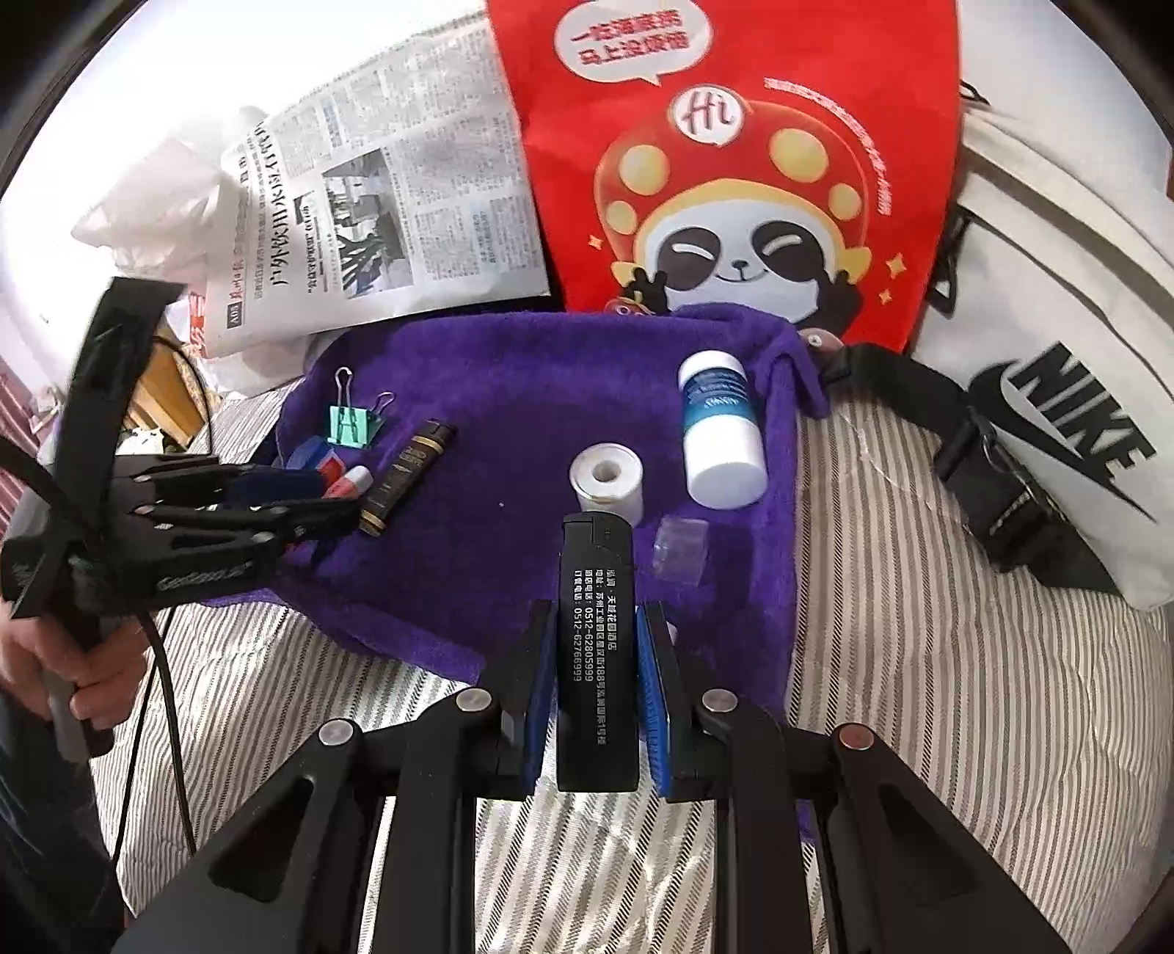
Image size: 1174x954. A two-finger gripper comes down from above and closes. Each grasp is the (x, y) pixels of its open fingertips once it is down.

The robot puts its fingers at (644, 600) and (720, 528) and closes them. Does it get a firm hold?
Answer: Yes

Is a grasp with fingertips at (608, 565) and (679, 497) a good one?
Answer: No

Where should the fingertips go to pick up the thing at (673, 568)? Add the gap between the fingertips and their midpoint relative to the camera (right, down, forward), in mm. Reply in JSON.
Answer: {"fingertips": [[632, 555], [728, 566]], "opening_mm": 41, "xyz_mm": [36, 26, 188]}

